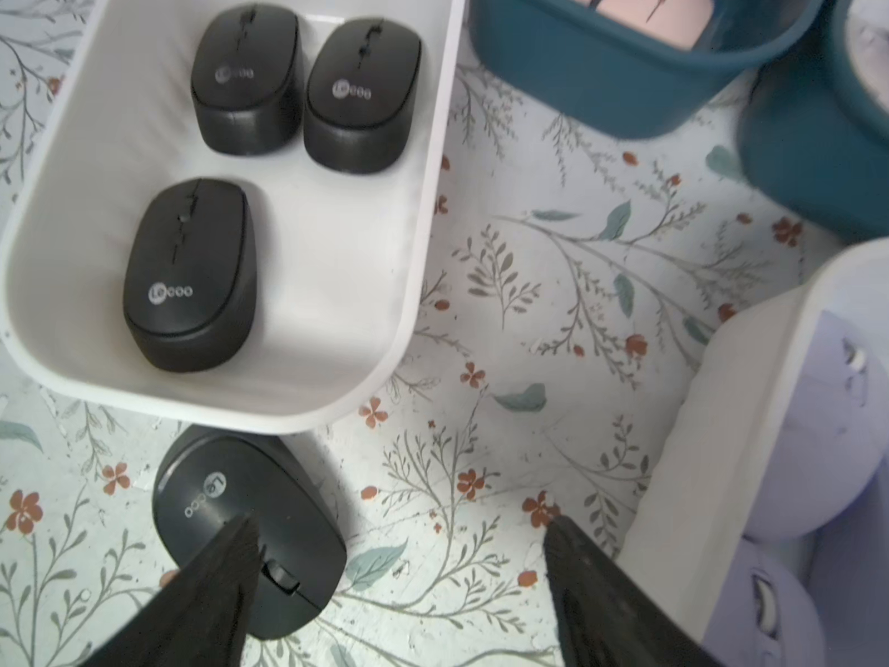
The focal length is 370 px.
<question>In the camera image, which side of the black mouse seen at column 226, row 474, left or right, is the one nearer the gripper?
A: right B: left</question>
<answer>A</answer>
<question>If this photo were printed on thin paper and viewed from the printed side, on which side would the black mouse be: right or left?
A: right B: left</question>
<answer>B</answer>
